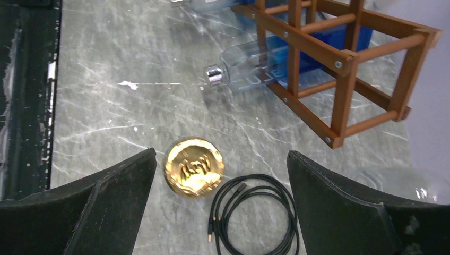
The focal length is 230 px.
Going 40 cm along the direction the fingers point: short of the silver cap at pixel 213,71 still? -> No
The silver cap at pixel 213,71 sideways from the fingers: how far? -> Left 2 cm
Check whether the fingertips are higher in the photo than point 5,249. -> Yes
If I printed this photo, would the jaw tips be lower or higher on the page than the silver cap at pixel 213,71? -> Lower
